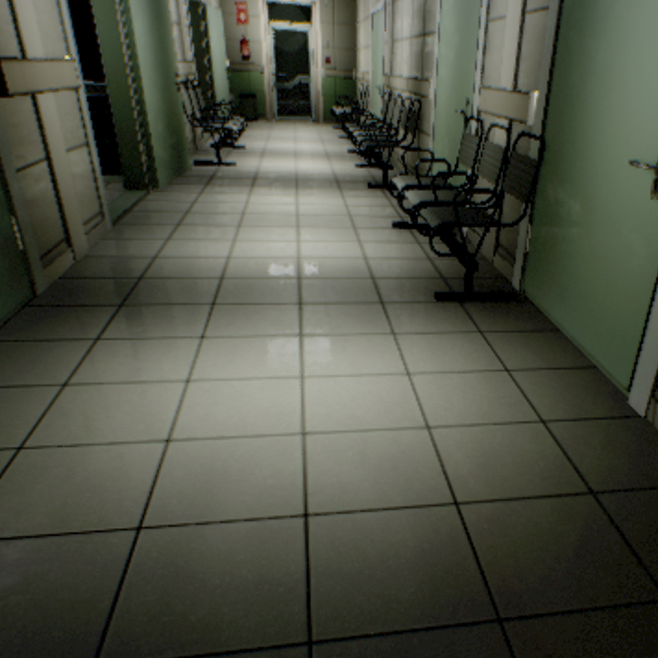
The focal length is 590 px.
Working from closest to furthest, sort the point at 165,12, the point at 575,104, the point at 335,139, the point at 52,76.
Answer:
1. the point at 575,104
2. the point at 52,76
3. the point at 165,12
4. the point at 335,139

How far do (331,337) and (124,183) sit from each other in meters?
4.33

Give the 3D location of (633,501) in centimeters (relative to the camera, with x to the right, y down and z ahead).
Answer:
(106, 60, 186)

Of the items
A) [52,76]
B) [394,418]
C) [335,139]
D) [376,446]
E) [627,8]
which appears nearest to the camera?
[376,446]

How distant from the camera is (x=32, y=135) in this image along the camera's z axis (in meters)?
4.07

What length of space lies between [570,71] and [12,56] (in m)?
3.09

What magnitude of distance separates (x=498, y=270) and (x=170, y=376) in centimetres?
262

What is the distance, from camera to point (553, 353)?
3.02m

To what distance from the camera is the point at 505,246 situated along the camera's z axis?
4.35m

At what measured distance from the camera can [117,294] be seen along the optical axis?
3.88 meters

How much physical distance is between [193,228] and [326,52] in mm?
11345

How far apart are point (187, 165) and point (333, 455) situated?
257 inches

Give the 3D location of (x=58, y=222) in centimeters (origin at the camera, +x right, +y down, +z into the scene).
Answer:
(-168, -63, 432)

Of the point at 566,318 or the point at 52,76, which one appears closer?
the point at 566,318

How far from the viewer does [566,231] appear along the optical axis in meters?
3.24

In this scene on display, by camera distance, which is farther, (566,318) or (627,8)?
(566,318)

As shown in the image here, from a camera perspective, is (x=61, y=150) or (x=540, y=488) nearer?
(x=540, y=488)

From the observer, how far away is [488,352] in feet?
10.0

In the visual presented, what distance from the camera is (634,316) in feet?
8.19

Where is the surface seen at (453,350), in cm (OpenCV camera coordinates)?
(67, 12, 308)

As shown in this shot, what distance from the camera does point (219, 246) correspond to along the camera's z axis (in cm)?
493

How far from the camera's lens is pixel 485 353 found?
3.03m

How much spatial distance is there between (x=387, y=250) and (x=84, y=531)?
3.50 metres
